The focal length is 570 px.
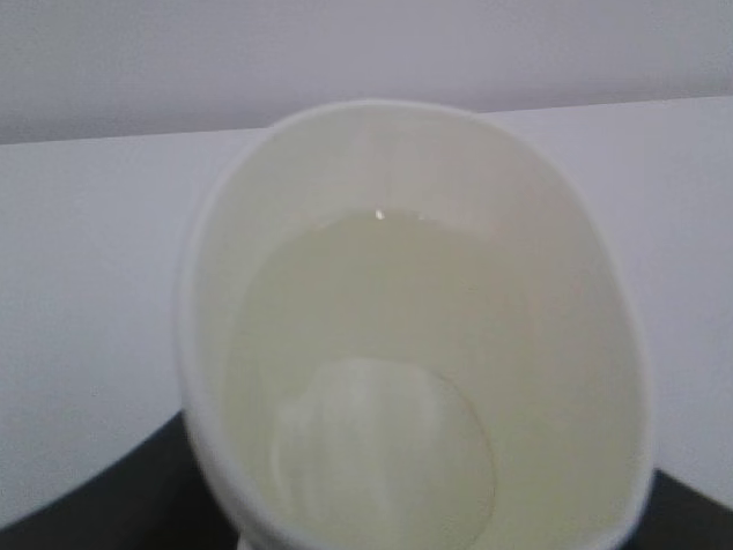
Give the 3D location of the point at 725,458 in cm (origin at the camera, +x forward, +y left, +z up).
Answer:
(17.1, -10.6, -5.4)

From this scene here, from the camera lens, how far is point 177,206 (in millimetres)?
250

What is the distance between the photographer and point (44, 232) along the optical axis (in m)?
0.23

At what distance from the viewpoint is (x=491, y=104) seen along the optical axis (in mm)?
351

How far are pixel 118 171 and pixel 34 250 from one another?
60mm

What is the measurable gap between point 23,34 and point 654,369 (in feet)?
1.01

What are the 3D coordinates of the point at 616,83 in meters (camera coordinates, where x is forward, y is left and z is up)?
(0.359, -0.158, 0.121)

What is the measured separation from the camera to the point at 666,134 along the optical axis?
1.048 ft

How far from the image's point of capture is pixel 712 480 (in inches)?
6.52

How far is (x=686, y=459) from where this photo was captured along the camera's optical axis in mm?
170

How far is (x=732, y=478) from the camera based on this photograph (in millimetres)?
166

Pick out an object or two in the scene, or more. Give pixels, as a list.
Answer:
- paper cup [413,288]

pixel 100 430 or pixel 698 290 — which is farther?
pixel 698 290

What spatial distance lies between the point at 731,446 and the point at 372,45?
0.24 m

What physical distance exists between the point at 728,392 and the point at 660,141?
0.568ft

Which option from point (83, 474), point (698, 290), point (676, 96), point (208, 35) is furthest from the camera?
point (676, 96)

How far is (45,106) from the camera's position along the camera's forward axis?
0.30 m

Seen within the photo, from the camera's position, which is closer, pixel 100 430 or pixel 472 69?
pixel 100 430
